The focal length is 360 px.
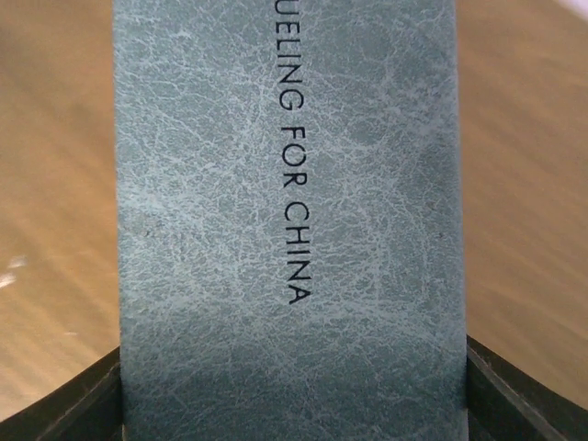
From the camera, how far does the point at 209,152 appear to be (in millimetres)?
63

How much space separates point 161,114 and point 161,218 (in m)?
0.018

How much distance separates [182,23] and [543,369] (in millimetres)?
236

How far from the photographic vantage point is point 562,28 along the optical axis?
257 millimetres

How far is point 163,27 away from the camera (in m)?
0.064

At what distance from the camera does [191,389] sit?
0.062 meters

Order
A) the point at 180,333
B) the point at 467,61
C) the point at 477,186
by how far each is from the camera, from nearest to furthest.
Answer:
the point at 180,333 → the point at 477,186 → the point at 467,61

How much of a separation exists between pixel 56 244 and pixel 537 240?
270 mm

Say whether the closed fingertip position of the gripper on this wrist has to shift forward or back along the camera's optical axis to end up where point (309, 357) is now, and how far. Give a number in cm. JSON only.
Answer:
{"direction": "back", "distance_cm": 3.3}

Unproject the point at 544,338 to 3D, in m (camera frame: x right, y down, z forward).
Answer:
(0.140, 0.066, 0.201)

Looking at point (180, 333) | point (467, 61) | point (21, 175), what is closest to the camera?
point (180, 333)

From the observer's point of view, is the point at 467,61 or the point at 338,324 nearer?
the point at 338,324

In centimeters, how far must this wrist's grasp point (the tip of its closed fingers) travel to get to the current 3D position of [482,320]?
14.8

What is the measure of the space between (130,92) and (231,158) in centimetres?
2.1

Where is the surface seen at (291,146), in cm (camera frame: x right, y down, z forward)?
(-0.1, -1.3, 6.4)

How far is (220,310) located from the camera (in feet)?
0.204

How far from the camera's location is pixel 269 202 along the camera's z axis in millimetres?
63

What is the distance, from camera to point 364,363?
0.206 feet

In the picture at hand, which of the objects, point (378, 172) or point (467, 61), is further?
point (467, 61)

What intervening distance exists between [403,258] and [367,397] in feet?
0.083

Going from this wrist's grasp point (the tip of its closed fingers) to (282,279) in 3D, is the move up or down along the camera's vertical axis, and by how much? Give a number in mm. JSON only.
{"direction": "up", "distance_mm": 23}

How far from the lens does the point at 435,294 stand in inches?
2.53

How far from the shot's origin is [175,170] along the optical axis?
0.062 m

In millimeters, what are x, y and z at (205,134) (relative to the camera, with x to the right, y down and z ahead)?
(-16, -15, 63)

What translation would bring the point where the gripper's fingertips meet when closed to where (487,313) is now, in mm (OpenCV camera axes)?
(107, 19, 104)
